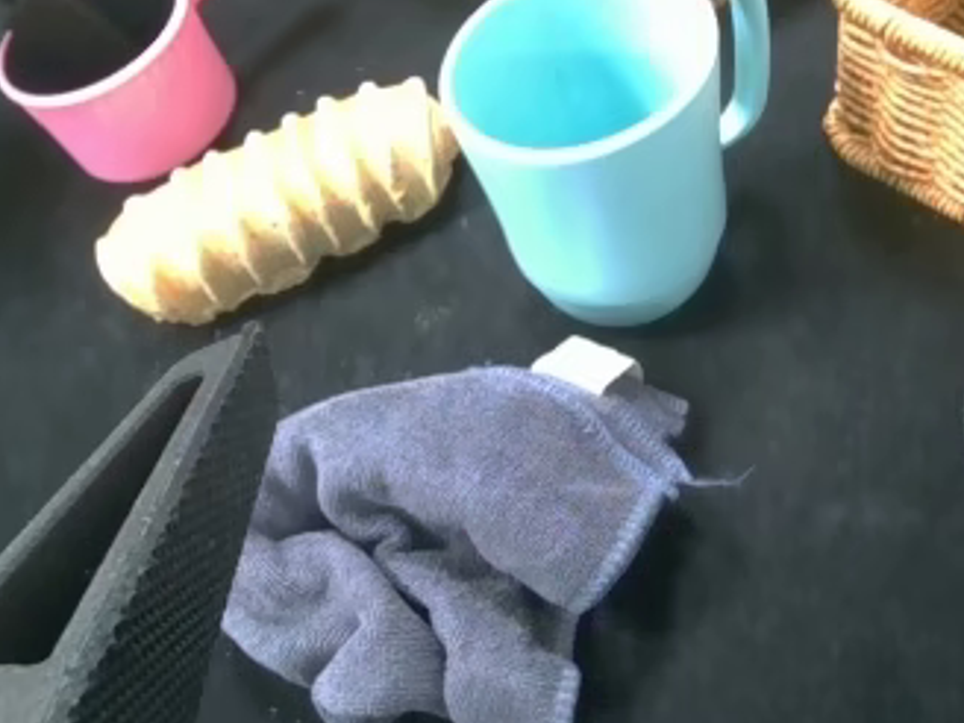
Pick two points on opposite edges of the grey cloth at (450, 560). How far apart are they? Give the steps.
True size ~ 9.8 cm
Opposite edges: (408, 713), (505, 368)
Size in pixels = sqrt((505 - 408)**2 + (713 - 368)**2) = 358 px
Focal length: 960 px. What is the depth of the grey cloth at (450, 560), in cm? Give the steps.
Distance = focal length * true size / size in pixels = 960 * 9.8 / 358 = 26.3 cm
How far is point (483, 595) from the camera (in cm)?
26.4
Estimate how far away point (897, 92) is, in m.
0.298
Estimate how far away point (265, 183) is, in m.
0.358
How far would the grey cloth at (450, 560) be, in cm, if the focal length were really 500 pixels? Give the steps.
Distance = focal length * true size / size in pixels = 500 * 9.8 / 358 = 13.7 cm
